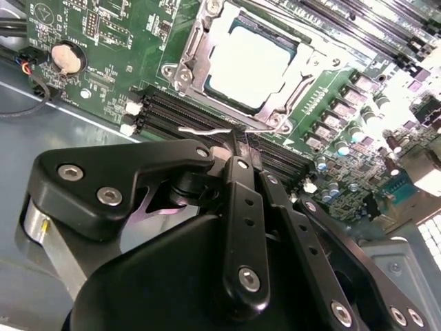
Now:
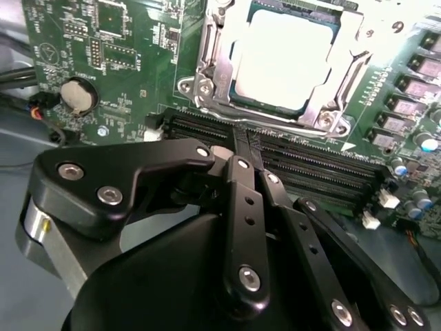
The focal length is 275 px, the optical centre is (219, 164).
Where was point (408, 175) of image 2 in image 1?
[327, 170]
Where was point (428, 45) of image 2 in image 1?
[353, 80]
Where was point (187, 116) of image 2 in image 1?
[165, 95]
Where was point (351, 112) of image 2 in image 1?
[294, 117]
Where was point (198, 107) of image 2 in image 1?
[176, 90]
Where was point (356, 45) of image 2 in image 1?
[306, 69]
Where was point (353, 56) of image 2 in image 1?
[302, 77]
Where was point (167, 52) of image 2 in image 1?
[157, 39]
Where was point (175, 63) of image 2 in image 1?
[162, 50]
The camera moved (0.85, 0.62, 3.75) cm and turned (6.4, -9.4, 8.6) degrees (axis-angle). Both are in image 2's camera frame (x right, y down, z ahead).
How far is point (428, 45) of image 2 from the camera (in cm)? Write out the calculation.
Match in image 1: (353, 80)
Lens distortion: small
Corrected for the turn = (353, 80) rotated by (-6.4, 9.4, -8.6) degrees = (395, 83)
Disparity in y = 83 − 45 = 38 px
Pixels from centre = 83 − 164 = -81 px
Depth = (focal length × move down − pixels from centre × move ahead) ÷ disparity = (275 × 0.62 − (-81) × 3.75) ÷ 38 = (170.5 − (-303.75)) ÷ 38 = 474.25 ÷ 38 = 12.5 cm
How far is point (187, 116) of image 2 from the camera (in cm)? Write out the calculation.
Match in image 1: (165, 95)
Lens distortion: small
Corrected for the turn = (165, 95) rotated by (-6.4, 9.4, -8.6) degrees = (204, 133)
Disparity in x = 204 − 187 = 17 px
Pixels from centre = 204 − 219 = -15 px
Depth = (focal length × move right − pixels from centre × move ahead) ÷ disparity = (275 × 0.85 − (-15) × 3.75) ÷ 17 = (233.75 − (-56.25)) ÷ 17 = 290 ÷ 17 = 17.1 cm
